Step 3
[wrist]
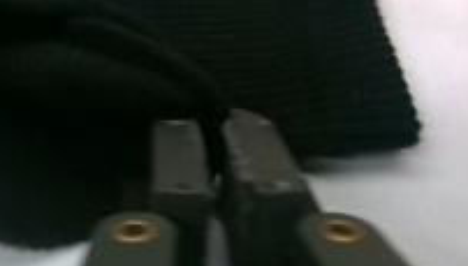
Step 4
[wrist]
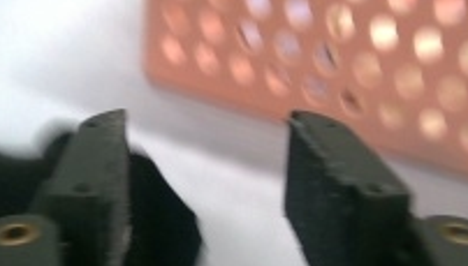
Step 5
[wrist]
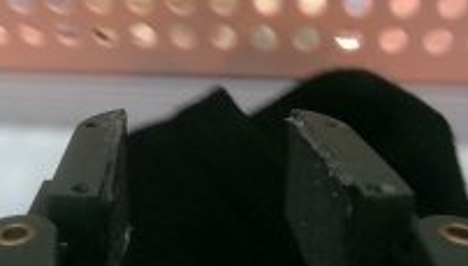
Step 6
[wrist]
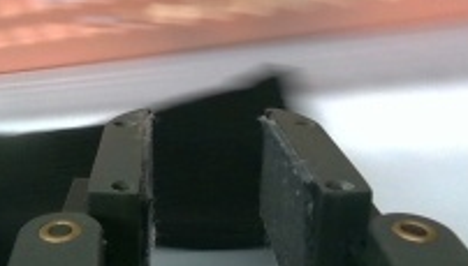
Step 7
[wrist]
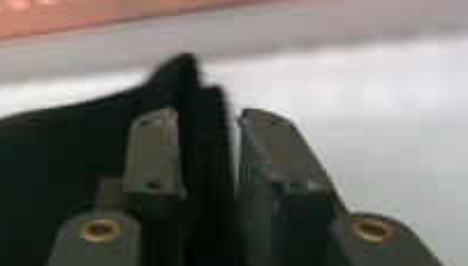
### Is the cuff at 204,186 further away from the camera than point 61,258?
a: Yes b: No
a

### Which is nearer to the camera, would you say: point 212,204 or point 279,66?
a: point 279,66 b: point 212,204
b

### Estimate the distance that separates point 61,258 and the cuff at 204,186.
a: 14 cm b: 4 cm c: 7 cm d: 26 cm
c

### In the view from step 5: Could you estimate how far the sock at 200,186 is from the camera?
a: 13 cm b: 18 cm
a

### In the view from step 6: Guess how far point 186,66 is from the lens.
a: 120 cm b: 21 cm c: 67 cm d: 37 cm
b

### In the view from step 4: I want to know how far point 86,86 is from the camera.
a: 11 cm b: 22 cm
b

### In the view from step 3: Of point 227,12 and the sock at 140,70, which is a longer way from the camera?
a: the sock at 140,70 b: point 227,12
b

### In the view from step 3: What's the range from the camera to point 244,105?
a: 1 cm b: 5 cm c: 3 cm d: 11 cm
d

